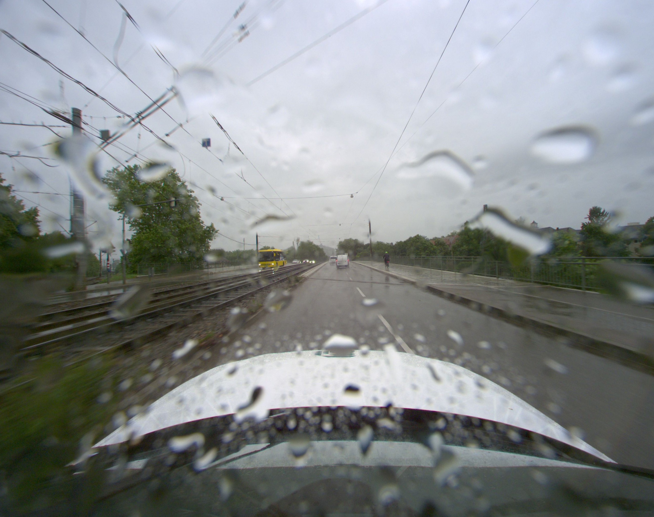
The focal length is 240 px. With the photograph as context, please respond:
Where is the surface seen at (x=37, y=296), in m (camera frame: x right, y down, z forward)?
(-14.29, 1.90, 11.90)

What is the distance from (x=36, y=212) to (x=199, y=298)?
41.5m

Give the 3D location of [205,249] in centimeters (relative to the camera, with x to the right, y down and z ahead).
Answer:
(-1855, -111, 3605)

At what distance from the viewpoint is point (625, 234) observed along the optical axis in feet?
203

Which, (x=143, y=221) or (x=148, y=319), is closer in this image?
(x=148, y=319)

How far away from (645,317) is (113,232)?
28817 millimetres

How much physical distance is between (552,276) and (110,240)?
96.7 feet

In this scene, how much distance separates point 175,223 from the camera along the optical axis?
1214 inches

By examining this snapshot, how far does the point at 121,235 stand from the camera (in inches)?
802

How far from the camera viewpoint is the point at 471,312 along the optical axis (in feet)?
22.2

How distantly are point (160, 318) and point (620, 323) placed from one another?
35.3 ft

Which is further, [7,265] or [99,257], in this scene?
[7,265]

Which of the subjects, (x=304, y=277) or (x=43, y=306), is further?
(x=304, y=277)

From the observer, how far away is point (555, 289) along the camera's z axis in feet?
30.5

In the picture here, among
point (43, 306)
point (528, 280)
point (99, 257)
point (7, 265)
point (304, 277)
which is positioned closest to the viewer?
point (43, 306)

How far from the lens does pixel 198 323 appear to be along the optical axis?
6002mm

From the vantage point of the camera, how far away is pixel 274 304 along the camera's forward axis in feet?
26.6

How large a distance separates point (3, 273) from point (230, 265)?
87.9 feet

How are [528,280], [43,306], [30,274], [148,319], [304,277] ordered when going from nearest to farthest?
[148,319], [43,306], [528,280], [304,277], [30,274]

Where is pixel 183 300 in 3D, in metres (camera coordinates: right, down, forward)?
(-5.59, 1.61, 9.26)

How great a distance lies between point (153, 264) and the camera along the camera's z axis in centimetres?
2778

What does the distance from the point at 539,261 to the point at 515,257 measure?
1.46 metres

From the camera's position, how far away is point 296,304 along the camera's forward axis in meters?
8.28
